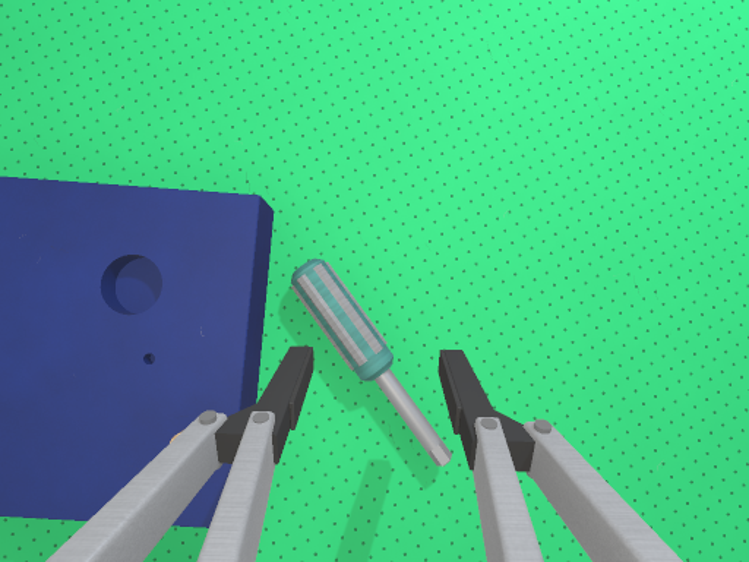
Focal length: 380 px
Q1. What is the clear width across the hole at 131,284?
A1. 2.9 cm

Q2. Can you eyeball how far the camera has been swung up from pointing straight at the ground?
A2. 5 deg

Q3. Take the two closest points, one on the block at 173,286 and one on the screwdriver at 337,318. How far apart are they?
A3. 1.5 cm

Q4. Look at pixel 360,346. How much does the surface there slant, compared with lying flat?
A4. 6 deg

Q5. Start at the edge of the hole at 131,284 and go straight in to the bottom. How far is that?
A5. 1.1 cm

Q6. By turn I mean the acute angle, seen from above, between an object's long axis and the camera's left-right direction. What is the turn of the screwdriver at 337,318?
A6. 54 deg

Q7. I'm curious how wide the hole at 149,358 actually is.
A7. 0.5 cm

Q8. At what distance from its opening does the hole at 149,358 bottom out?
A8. 0.6 cm

